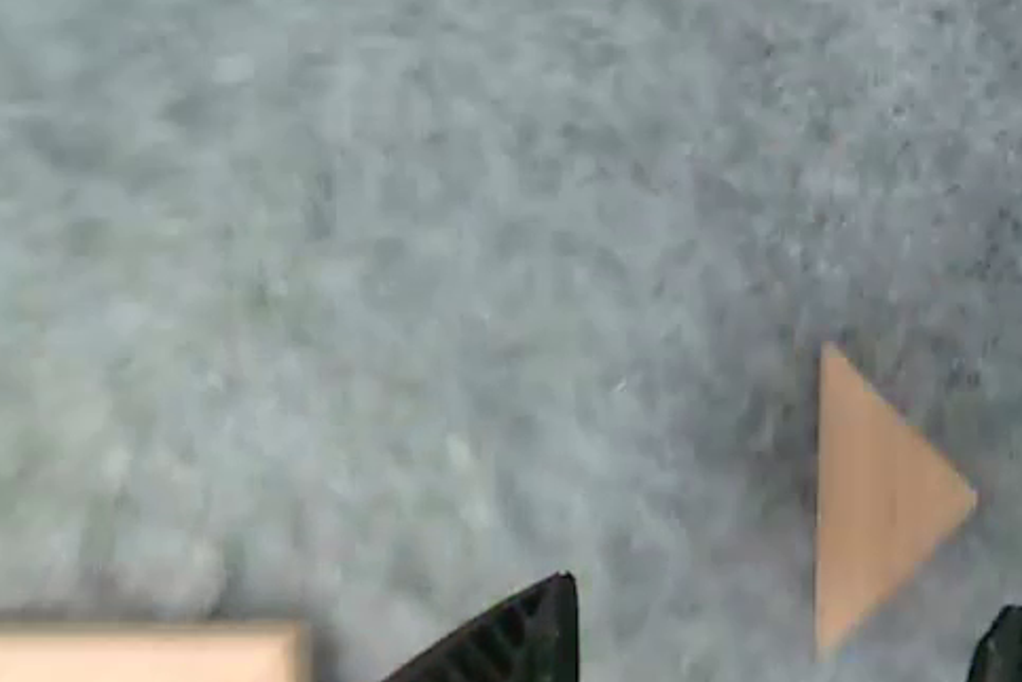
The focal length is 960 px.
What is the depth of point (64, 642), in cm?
15.9
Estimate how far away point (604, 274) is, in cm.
15.7
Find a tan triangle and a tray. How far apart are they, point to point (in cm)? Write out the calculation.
Tan triangle: pixel (879, 498), depth ≈ 15.3 cm
Tray: pixel (121, 638), depth ≈ 15.9 cm
Difference in the image plane ≈ 12.5 cm
Depth difference = 15.9 - 15.3 = 0.6 cm
Straight-line distance = √(difference in the image plane² + depth difference²) = √(12.5² + 0.6²) = 12.5 cm
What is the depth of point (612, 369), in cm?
15.9
